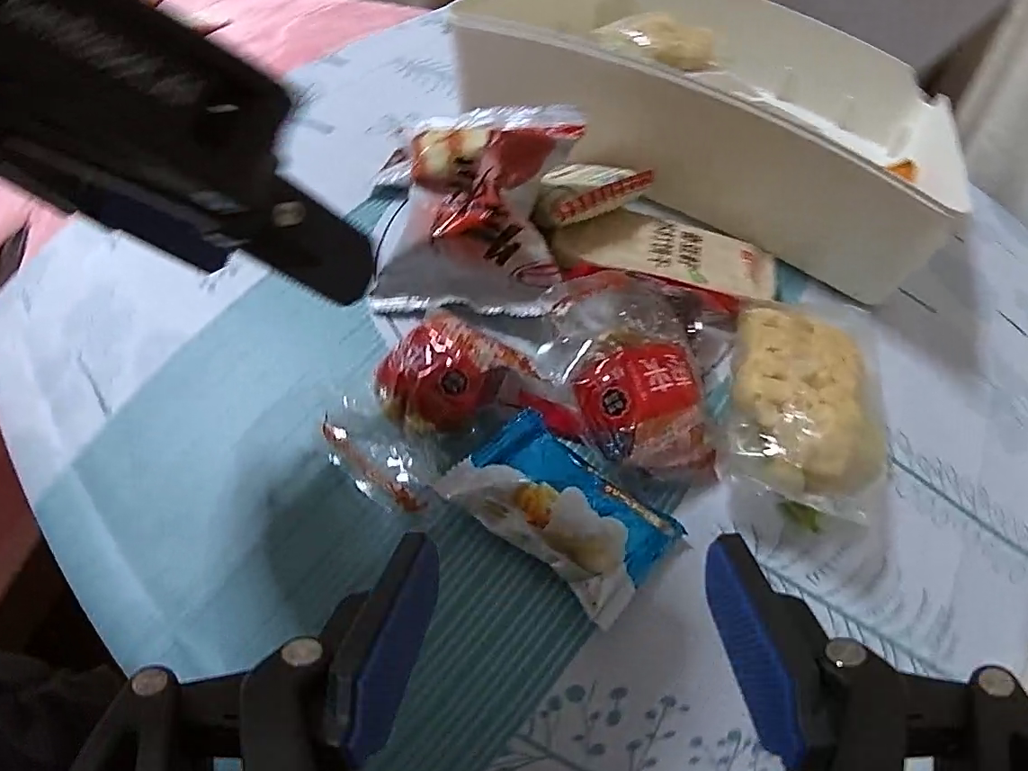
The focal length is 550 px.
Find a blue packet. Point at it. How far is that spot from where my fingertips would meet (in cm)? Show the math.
Where the fingertips would meet: at (576, 552), depth ~ 12.9 cm
Blue packet: at (522, 485), depth ~ 18.5 cm
Forward = object depth - fingertip depth = 18.5 - 12.9 = 5.6 cm
Right of the fingertips ~ -1.8 cm
Down from the fingertips ~ -0.8 cm
Total distance = sqrt(forward**2 + right**2 + down**2) = sqrt(5.6**2 + (-1.8)**2 + (-0.8)**2) = 5.9 cm
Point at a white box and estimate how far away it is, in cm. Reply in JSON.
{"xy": [776, 147], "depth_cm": 23.6}
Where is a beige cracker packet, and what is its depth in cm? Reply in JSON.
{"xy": [647, 245], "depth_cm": 26.7}
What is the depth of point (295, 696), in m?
0.065
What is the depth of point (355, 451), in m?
0.209
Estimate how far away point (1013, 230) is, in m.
0.382
